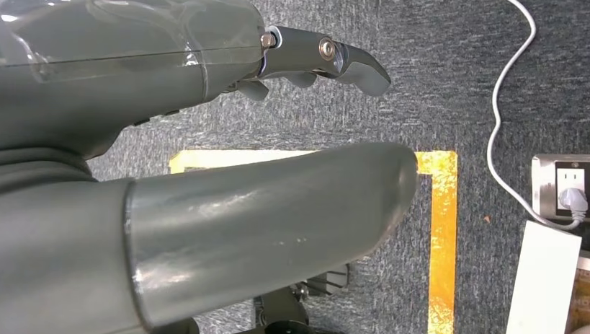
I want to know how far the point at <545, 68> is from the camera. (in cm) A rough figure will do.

55 cm

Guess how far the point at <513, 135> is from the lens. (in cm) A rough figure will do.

57 cm

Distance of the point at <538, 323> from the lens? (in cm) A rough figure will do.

47 cm

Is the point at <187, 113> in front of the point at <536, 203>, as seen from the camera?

nope

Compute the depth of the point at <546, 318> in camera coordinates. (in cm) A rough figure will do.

45 cm

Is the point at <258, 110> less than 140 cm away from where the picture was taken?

yep

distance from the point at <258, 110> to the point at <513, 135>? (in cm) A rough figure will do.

55 cm

